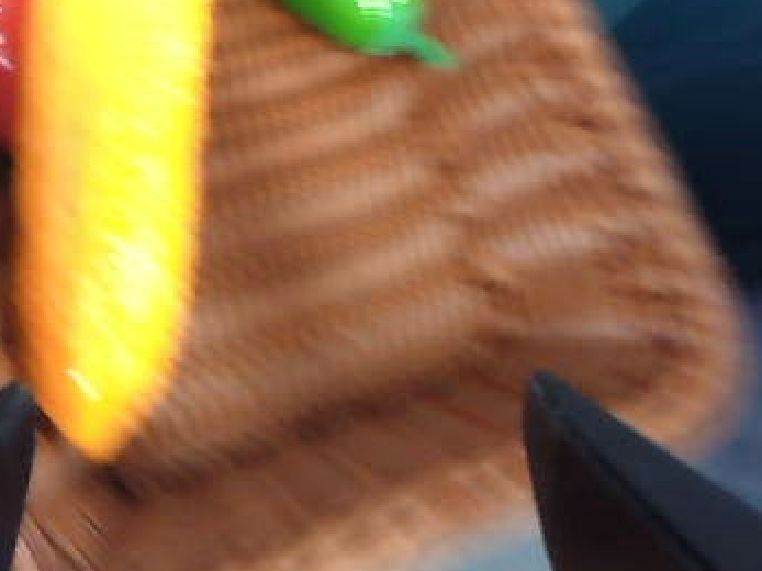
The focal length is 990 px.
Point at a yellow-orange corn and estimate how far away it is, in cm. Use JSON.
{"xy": [117, 34], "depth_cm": 25.7}
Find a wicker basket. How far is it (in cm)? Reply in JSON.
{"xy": [424, 236], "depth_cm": 30.8}
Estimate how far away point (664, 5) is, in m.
0.370
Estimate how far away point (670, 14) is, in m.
0.369
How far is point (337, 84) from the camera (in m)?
0.320
